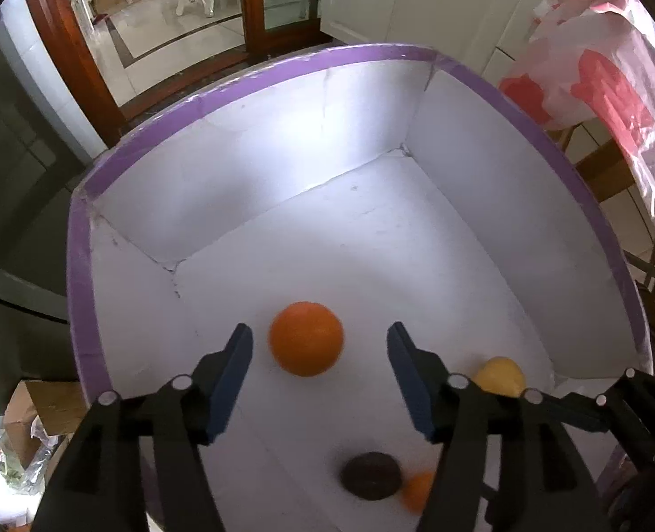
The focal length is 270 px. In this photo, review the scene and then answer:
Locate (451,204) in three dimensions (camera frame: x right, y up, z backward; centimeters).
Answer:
(11.3, 5.5, -22.6)

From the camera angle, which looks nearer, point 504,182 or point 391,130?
point 504,182

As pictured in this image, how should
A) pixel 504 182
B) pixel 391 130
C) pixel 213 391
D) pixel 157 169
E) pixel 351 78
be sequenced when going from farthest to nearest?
pixel 391 130, pixel 504 182, pixel 351 78, pixel 157 169, pixel 213 391

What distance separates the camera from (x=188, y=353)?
5.88 inches

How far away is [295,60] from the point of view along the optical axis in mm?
116

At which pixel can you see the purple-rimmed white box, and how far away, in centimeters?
(477, 79), 13.3 centimeters

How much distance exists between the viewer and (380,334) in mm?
185

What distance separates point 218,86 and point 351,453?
23.3 cm

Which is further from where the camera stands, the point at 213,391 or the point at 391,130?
the point at 391,130

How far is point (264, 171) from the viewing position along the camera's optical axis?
0.568 feet

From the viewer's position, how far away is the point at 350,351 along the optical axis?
18.0 cm

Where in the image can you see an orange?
(306, 338)

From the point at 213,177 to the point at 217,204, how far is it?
0.97 inches

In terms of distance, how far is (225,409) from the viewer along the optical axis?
7.2 centimetres

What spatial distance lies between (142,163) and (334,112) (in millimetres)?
124

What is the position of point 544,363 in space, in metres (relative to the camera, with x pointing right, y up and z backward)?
(0.205, -0.093, -0.186)

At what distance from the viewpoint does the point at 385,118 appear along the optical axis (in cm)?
19.2

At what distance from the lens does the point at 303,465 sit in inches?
5.94

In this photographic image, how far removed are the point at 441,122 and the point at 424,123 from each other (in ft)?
0.064
